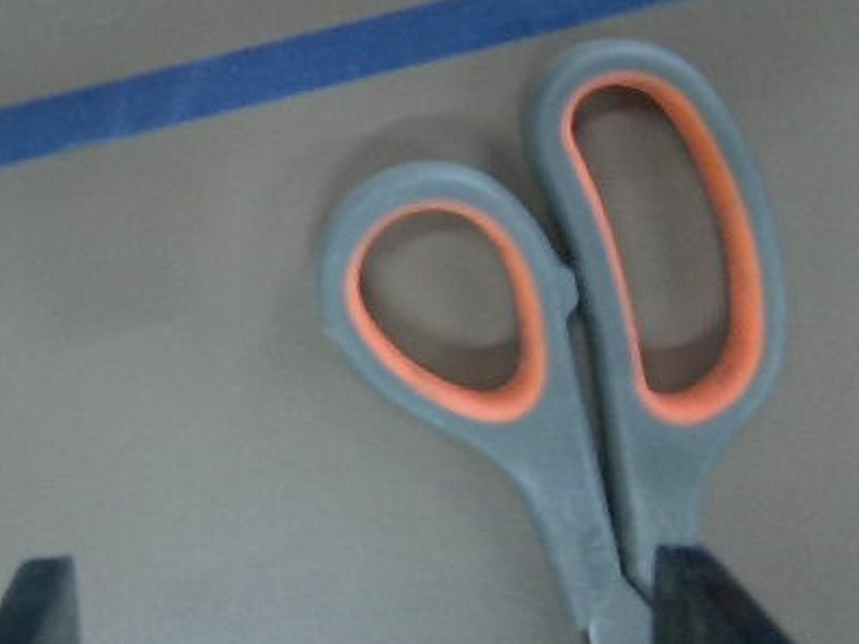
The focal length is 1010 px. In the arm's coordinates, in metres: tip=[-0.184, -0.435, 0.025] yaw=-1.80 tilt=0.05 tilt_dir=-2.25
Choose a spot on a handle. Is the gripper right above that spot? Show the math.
Handle: pixel (667, 439)
Going straight down, the gripper lands at: (342, 508)
Offset right in the picture ≈ 0.057 m
Offset up in the picture ≈ 0.015 m
Picture right, in the arm's axes = (cos(yaw), sin(yaw)) = (cos(-1.80), sin(-1.80)) = (-0.227, -0.974)
Picture up, in the arm's axes = (-sin(yaw), cos(yaw)) = (0.974, -0.227)
Move = offset right × picture right + offset up × picture up = 0.057 × (-0.227, -0.974) + 0.015 × (0.974, -0.227) = (0.002, -0.059) m
Target = tip + move = (-0.184, -0.435) + (0.002, -0.059) = (-0.182, -0.494) m
Length of the move = √(0.002² + (-0.059)²) = 0.059 m
Lined up (within 0.02 m)? 0.059 ≥ 0.02, so no
